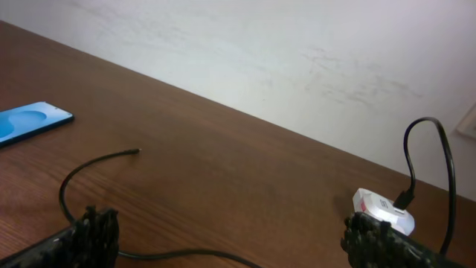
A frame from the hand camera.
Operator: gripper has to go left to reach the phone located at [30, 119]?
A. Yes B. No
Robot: A. Yes
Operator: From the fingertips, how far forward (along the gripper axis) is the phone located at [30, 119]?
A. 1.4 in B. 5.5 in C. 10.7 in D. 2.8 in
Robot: C. 10.7 in
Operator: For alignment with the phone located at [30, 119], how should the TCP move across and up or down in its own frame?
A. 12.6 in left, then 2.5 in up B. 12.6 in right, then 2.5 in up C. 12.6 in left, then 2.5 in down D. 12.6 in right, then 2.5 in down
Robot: C. 12.6 in left, then 2.5 in down
